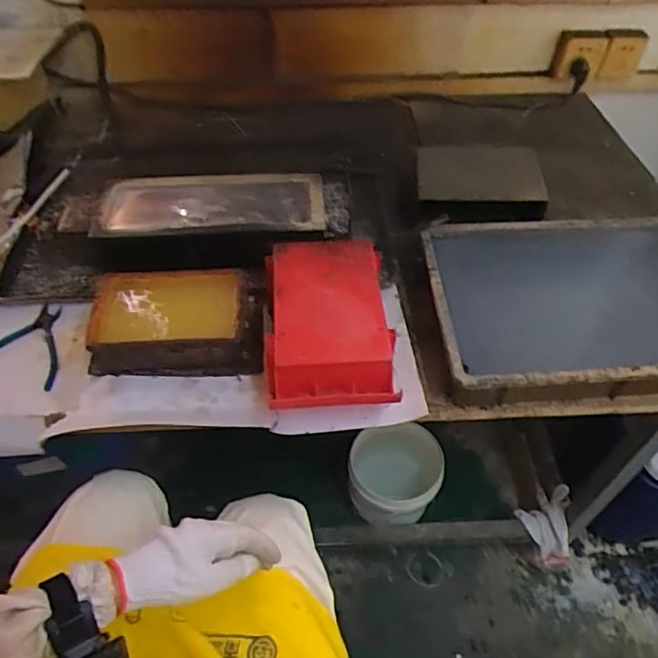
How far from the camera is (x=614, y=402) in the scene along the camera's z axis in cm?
77.0

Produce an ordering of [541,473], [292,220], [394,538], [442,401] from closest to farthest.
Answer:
[442,401] < [292,220] < [394,538] < [541,473]

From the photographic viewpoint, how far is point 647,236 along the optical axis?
902 mm

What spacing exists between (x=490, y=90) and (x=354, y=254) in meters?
0.76

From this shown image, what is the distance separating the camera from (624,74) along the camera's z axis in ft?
4.10

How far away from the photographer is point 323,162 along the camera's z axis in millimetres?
1071

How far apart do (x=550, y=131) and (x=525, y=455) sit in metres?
0.84

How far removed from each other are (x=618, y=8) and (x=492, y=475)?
3.793 ft

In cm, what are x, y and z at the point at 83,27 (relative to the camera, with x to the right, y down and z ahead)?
(-48.4, -59.4, 111.4)

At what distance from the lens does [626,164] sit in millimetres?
1129

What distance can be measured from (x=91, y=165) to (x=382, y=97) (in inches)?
25.10

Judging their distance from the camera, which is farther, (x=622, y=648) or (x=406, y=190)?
(x=622, y=648)

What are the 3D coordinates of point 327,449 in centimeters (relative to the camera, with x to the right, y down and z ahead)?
(-0.5, 28.7, 134.4)

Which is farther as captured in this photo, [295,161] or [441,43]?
[441,43]

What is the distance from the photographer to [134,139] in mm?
1135

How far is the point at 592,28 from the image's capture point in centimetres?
117.1

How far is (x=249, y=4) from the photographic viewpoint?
3.588ft

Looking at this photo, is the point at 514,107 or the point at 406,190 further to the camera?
the point at 514,107

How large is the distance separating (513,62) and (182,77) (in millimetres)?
715

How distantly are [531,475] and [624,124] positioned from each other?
3.052ft

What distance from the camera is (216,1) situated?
41.97 inches

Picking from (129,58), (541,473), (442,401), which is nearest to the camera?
(442,401)

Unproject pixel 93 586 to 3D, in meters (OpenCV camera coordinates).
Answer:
(-0.195, 0.213, 0.467)
